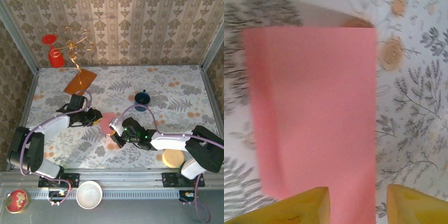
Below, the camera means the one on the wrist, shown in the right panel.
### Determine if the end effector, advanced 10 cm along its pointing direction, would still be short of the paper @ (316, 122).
Nope.

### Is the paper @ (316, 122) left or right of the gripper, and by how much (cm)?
Left 2.6 cm.

